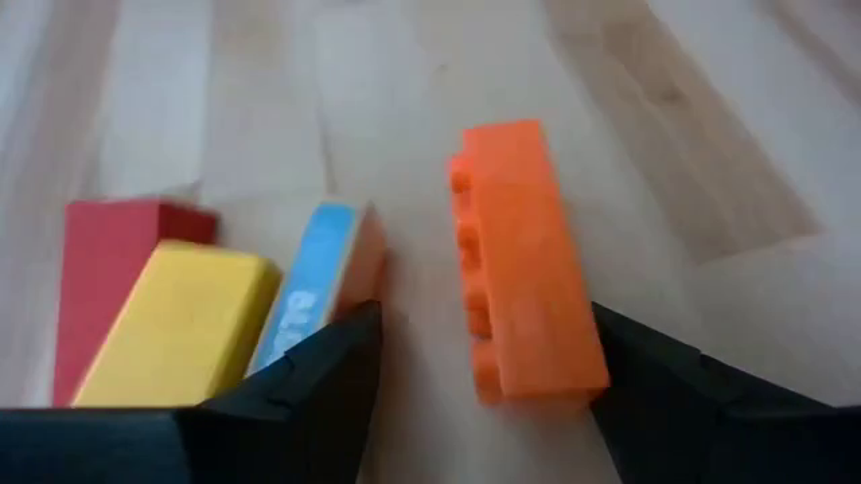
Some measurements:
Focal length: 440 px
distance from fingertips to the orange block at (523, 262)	2.6 centimeters
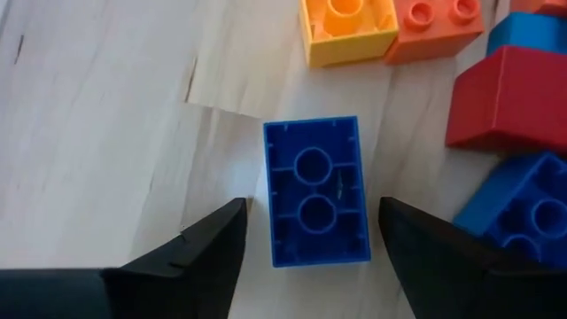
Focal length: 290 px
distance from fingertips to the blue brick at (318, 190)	1.4 centimeters
